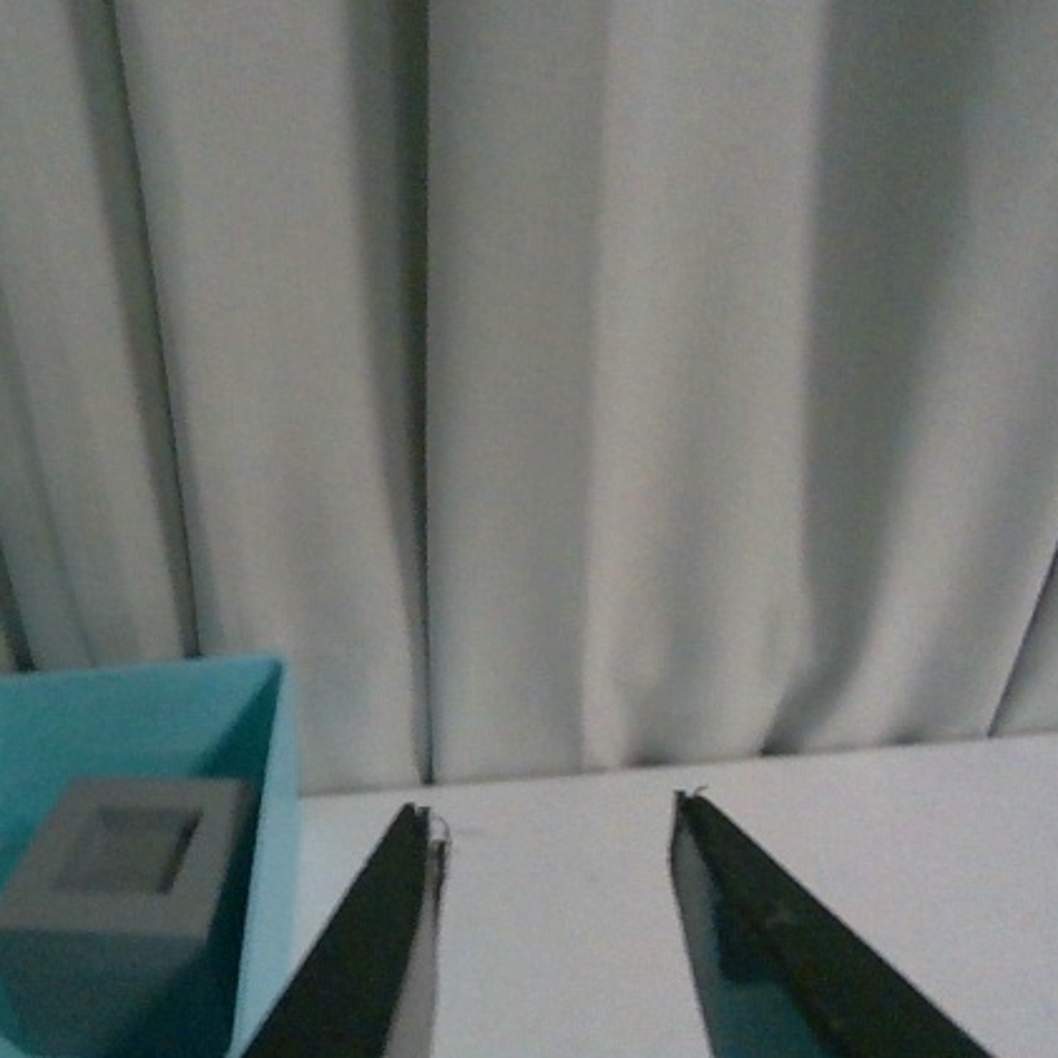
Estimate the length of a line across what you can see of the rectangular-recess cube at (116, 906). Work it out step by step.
Actual size ≈ 11.5 cm
Endpoints: (106, 1057), (125, 781)
Apparent size = √((125 − 106)² + (1057 − 781)²) = 277 px
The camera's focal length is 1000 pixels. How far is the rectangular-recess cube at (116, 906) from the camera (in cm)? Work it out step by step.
Depth = focal length × actual size / apparent size = 1000 × 11.5 / 277 = 41.5 cm
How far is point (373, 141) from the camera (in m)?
0.384
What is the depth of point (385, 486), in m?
0.462
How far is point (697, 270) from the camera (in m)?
0.410
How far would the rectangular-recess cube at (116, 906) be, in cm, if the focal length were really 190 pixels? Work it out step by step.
Depth = focal length × actual size / apparent size = 190 × 11.5 / 277 = 7.9 cm
